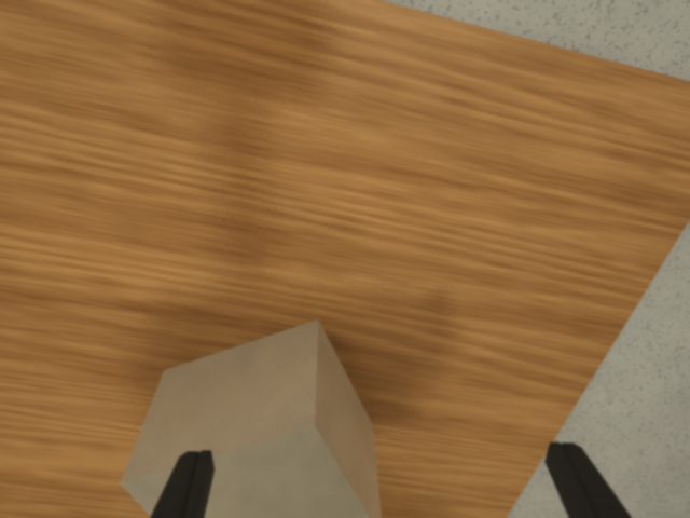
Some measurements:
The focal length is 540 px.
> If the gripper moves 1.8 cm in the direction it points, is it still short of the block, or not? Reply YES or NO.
YES
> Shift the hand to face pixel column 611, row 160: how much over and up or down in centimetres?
Right: 8.4 cm, then up: 3.5 cm
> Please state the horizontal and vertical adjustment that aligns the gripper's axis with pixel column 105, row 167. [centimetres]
Left: 8.5 cm, then up: 3.3 cm
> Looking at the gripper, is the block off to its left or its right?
Left
